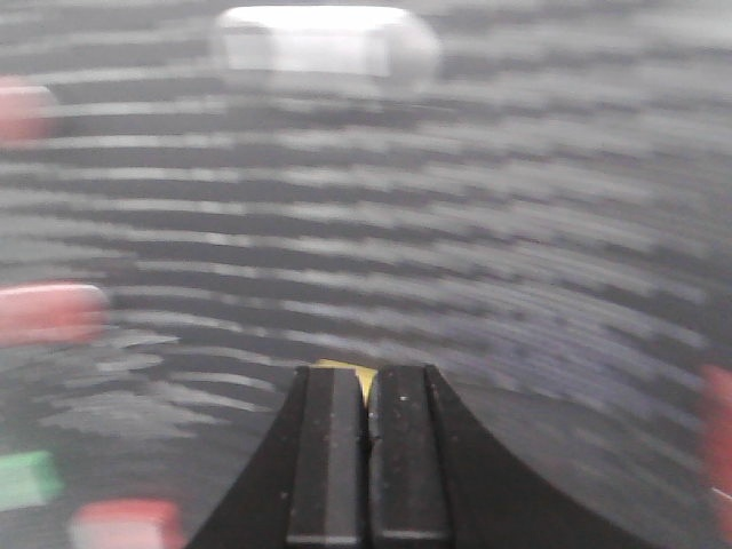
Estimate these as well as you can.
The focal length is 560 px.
Q: Which is closer to the camera if you compare the surface at [483, 502] and the surface at [176, 321]? Answer in JSON.
A: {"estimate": "surface at [483, 502]"}
Q: Quick one: depth of the surface at [135, 235]? (in centimeters) A rough figure will do. Answer in JSON.
A: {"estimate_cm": 31}
Q: Is the separation between the surface at [36, 366] and the camera under 13 centimetres? Answer in JSON.
A: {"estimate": false}
Q: How far off is the surface at [519, 158] from the surface at [430, 151]? (in centimeters) A rough figure will do. Answer in JSON.
A: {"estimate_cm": 4}
Q: Compute the depth of the surface at [519, 158] in camera coordinates. (in centimeters) A rough figure will do. Answer in JSON.
A: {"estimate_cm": 22}
Q: Distance of the surface at [254, 40] from camera < 37 centimetres? Answer in JSON.
A: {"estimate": true}
Q: camera to the surface at [430, 151] distance pls
(in centimeters) A rough figure will do. Answer in JSON.
A: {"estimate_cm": 23}
